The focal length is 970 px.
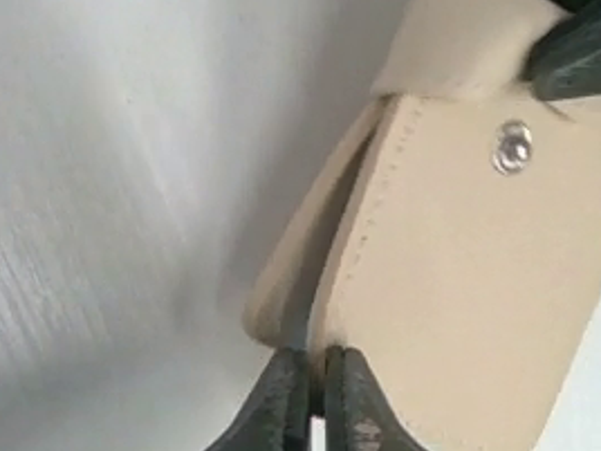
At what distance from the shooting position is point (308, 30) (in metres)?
0.178

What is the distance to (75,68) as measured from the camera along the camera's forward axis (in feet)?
0.496

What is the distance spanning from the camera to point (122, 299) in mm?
153

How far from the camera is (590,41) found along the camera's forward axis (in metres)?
0.137

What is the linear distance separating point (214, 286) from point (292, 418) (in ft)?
0.179

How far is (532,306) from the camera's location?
173 millimetres

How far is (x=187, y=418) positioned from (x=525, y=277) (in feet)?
0.208

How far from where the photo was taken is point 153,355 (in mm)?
156

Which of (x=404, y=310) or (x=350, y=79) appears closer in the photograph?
(x=404, y=310)

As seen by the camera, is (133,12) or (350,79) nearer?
(133,12)

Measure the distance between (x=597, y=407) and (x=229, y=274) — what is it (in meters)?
0.103

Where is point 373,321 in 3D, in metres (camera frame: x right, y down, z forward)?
(0.012, 0.015, 0.152)

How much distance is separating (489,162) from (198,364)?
5.8 cm

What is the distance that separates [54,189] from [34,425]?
3.5 cm

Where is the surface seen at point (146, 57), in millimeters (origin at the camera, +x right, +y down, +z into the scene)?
(-25, -27, 158)

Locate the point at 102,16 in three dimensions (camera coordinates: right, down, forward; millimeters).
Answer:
(-31, -33, 154)

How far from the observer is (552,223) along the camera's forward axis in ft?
0.557

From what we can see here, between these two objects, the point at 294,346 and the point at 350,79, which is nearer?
the point at 294,346

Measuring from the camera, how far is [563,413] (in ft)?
0.699

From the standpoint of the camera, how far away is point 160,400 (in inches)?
6.15

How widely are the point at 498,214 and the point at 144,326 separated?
0.201ft
